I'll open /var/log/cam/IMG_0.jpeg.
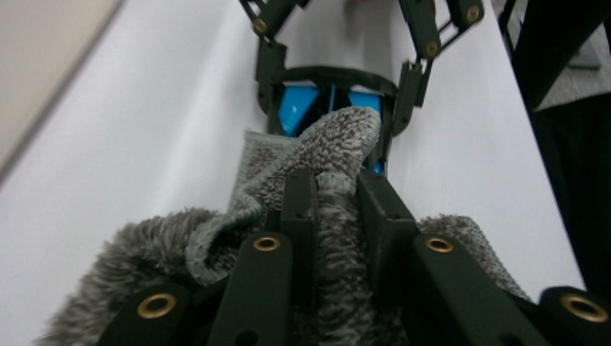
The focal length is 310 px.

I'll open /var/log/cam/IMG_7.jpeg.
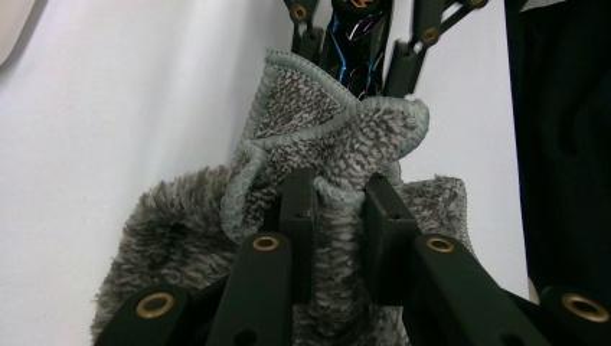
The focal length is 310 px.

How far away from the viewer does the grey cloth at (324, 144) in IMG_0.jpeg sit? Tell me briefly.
It's about 4.9 inches away.
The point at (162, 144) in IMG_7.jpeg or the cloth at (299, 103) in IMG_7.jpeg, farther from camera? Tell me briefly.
The point at (162, 144) in IMG_7.jpeg is deeper.
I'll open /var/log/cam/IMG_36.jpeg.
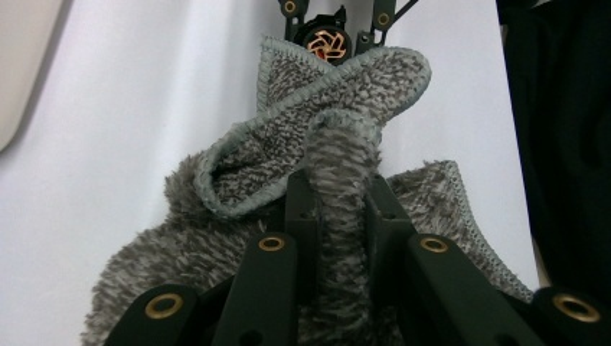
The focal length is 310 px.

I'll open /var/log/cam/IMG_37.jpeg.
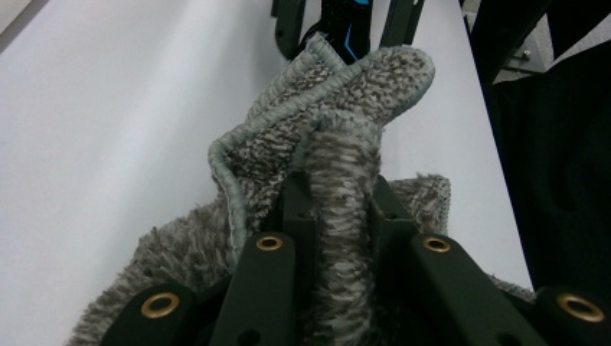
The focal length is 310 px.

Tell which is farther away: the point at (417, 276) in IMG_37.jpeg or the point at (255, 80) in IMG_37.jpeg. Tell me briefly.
The point at (255, 80) in IMG_37.jpeg is deeper.
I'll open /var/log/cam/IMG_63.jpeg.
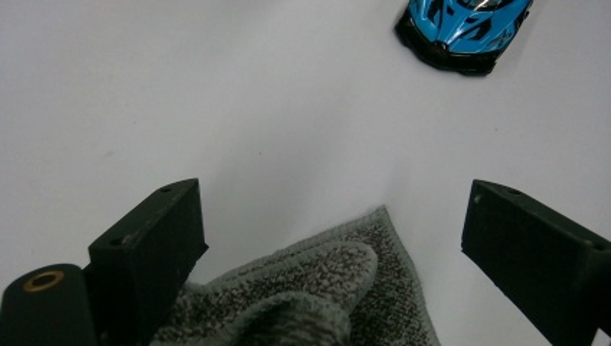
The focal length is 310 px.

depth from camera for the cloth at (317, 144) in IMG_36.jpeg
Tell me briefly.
About 3.8 inches from the camera.
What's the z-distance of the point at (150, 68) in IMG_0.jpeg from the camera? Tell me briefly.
The depth is 8.7 inches.
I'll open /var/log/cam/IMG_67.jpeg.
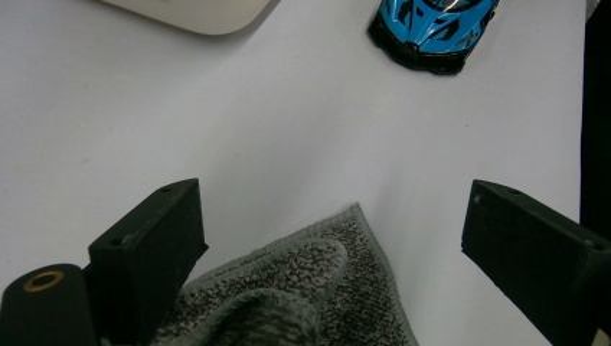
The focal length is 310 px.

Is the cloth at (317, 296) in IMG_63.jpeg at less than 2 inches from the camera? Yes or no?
No.
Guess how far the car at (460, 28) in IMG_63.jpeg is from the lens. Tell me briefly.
Close to 7.4 inches.
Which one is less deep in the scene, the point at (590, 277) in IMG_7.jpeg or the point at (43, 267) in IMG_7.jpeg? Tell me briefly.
The point at (43, 267) in IMG_7.jpeg is the nearer one.
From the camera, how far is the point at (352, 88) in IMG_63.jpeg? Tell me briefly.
Looks like 7.5 inches.
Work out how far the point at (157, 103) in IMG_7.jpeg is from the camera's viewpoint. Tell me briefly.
It's about 7.5 inches away.
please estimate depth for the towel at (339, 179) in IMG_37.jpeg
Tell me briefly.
Roughly 3.4 inches from the viewpoint.
